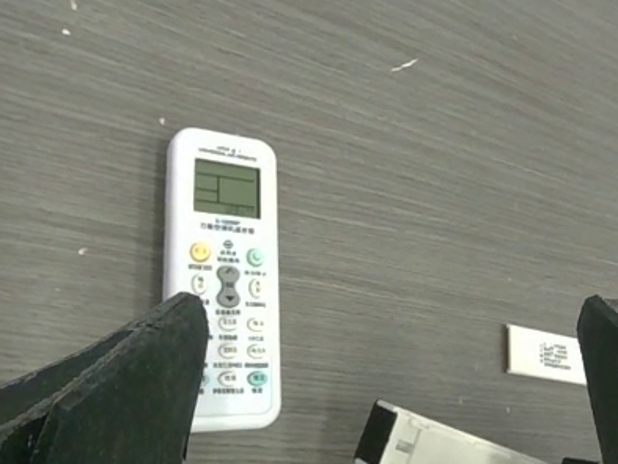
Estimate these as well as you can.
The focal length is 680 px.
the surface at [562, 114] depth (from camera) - 0.474 meters.
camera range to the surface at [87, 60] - 0.325 meters.
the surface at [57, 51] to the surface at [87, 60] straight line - 0.012 meters.
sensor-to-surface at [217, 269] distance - 0.300 meters.
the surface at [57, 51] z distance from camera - 0.320 meters.
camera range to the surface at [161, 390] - 0.124 meters.
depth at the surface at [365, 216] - 0.369 meters.
